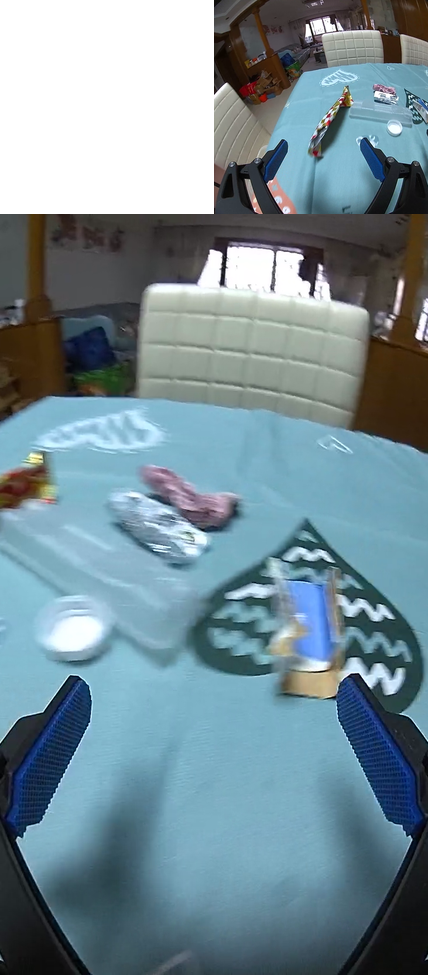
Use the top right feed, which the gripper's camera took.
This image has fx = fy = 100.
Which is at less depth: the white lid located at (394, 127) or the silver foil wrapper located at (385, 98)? the white lid
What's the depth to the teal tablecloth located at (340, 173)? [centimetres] approximately 15.8 centimetres
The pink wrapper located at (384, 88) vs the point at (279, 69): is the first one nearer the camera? yep
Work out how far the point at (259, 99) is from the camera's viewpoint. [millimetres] approximately 2085 millimetres
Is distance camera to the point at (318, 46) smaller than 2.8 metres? nope
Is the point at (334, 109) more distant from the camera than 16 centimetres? yep
